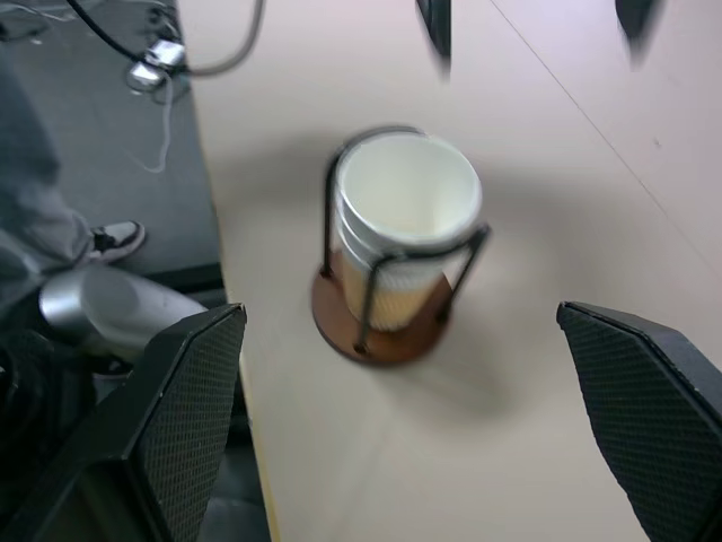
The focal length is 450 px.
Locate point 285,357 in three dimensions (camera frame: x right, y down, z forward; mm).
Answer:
(-47, 59, 303)

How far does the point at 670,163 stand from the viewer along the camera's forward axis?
435 mm

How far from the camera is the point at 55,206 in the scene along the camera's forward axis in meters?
0.938

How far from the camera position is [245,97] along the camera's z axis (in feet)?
1.402

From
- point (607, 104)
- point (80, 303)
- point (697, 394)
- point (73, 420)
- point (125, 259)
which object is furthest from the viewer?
point (125, 259)

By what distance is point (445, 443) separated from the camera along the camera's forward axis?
283 mm

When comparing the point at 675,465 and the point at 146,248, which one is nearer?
the point at 675,465

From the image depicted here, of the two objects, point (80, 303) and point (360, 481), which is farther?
point (80, 303)

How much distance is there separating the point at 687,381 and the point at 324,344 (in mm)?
257

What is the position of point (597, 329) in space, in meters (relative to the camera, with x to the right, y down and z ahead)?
(0.048, 0.012, 0.088)

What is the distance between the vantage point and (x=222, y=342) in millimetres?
88

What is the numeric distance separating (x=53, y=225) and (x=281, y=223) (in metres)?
0.836

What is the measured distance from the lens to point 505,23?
21.29 inches

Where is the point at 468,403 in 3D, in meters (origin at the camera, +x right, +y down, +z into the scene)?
(0.076, 0.089, 0.297)

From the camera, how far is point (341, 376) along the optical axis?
300 mm

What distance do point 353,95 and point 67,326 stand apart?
341mm

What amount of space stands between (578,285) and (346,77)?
0.299 metres

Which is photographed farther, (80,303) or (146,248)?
(146,248)

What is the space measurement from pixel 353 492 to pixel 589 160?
0.367 metres

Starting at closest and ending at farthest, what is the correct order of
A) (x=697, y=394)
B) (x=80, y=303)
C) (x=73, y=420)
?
(x=697, y=394), (x=73, y=420), (x=80, y=303)

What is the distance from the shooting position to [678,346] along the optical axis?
2.86 inches

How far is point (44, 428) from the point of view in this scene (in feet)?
0.989

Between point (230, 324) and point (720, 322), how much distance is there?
0.403m
